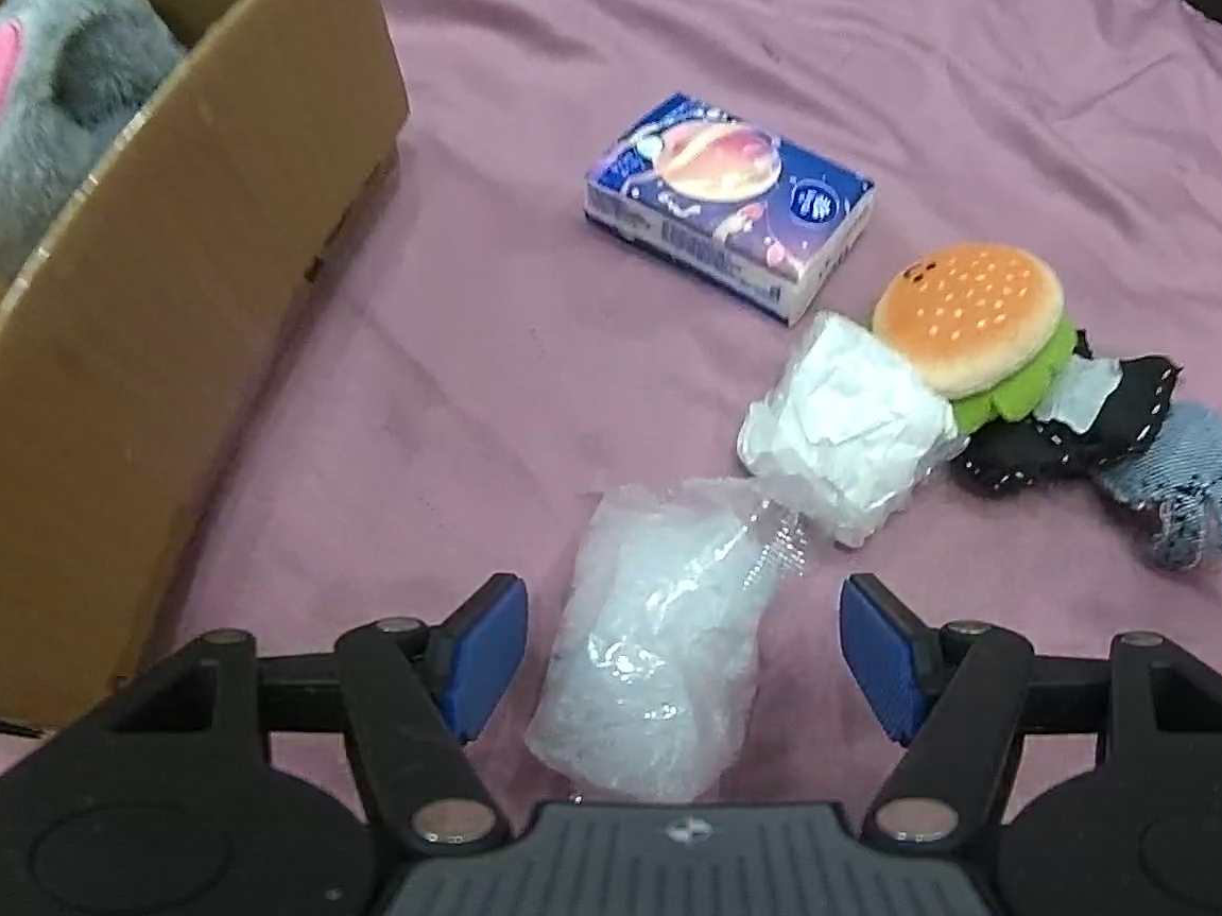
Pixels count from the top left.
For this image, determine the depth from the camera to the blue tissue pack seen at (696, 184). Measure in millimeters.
Around 208 mm.

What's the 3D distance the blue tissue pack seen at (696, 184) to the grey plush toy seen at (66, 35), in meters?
Around 0.18 m.

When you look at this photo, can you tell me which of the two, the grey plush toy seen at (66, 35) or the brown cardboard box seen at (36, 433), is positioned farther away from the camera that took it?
The grey plush toy.

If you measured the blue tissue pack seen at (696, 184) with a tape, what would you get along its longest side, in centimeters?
Around 7 cm.

